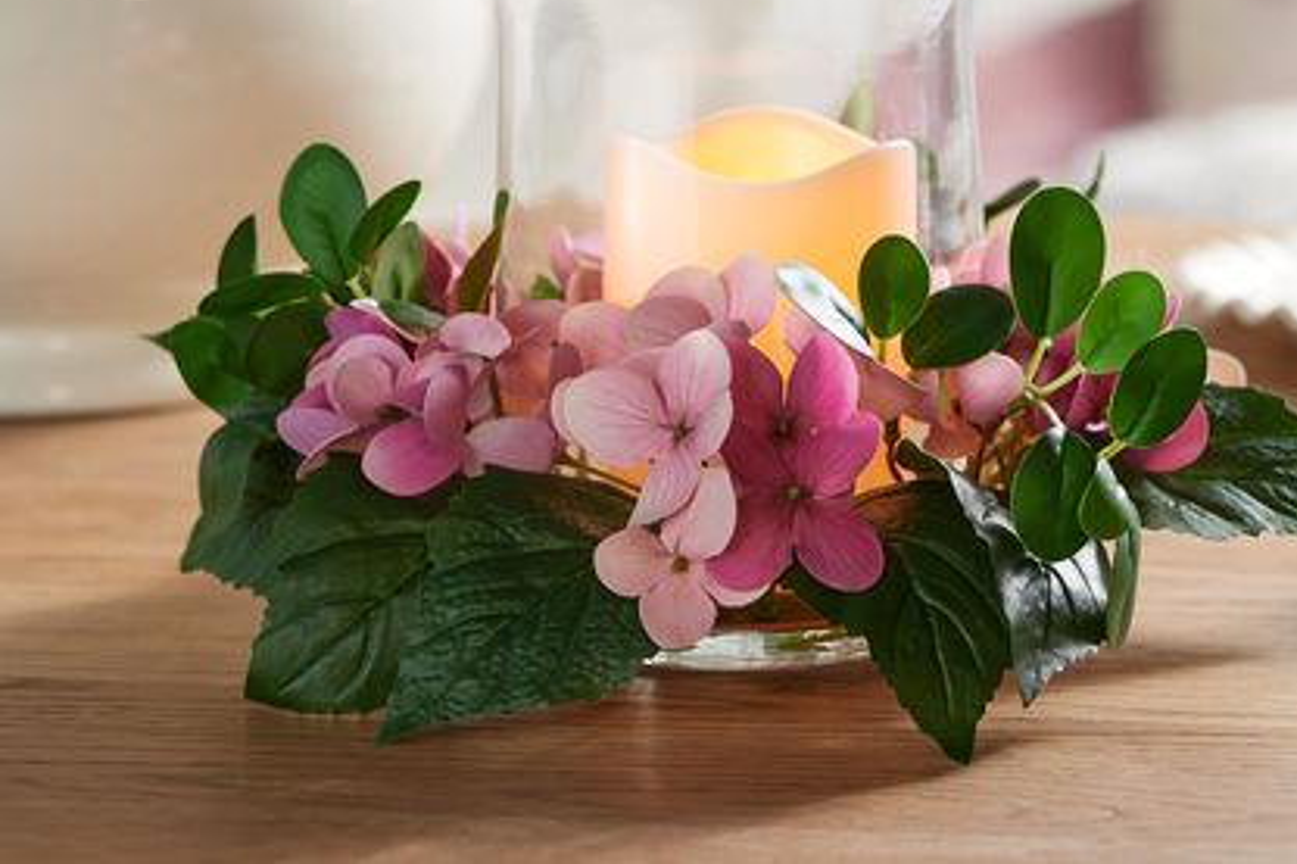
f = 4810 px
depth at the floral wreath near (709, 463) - 44.0 inches.
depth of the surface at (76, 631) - 48.2 inches.
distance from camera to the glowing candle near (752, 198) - 46.1 inches.
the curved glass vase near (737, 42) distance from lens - 46.4 inches.
